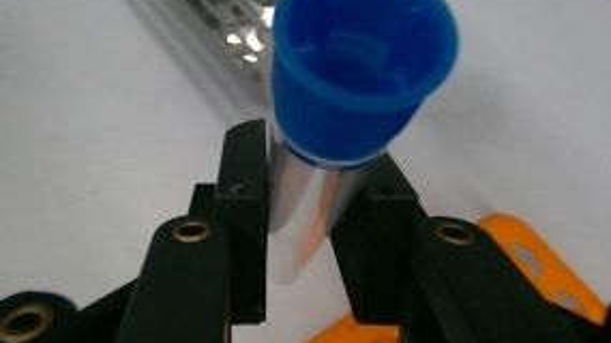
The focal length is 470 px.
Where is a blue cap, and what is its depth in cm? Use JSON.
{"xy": [363, 20], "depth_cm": 5.6}
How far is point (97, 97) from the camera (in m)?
0.294
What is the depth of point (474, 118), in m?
0.275
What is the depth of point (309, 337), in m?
0.222
